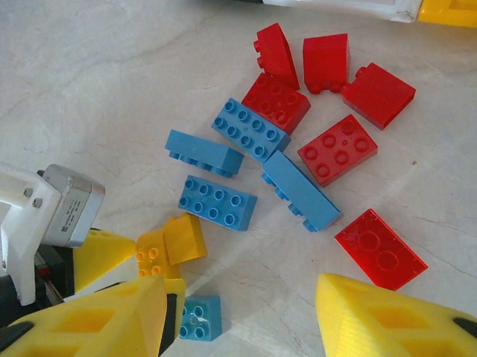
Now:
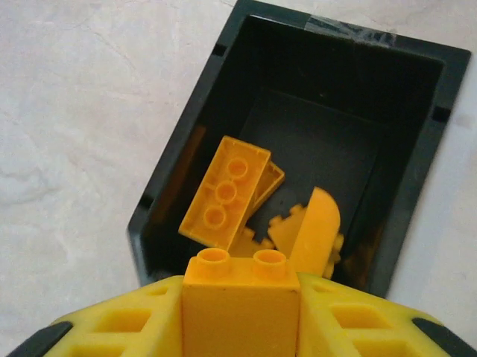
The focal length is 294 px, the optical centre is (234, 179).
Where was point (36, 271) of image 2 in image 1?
[109, 26]
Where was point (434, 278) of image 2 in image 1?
out of view
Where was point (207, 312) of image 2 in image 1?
out of view
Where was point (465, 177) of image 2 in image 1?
out of view
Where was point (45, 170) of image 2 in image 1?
out of view
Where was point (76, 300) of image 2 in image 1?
[131, 34]
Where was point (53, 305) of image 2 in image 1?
[118, 41]
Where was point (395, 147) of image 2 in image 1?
out of view
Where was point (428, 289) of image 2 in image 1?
out of view
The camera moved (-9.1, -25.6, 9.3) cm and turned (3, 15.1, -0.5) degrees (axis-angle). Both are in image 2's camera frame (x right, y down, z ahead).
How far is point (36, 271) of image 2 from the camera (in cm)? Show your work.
In image 1: (109, 26)
Lens distortion: small
Without the rotation = (109, 26) rotated by (-3, -15.1, 0.5) degrees = (10, 20)
Disparity in y = 20 − 271 = -251 px
Pixels from centre = 20 − 179 = -159 px
Depth = (focal length × move down − pixels from centre × move ahead) / disparity = (294 × (-25.6) − (-159) × 9.3) / (-251) = (-7526.4 − (-1478.7)) / (-251) = -6047.7 / (-251) = 24.1 cm
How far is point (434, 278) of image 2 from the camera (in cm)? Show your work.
In image 1: out of view, so can't triangulate
Depth ≈ 18.5 cm
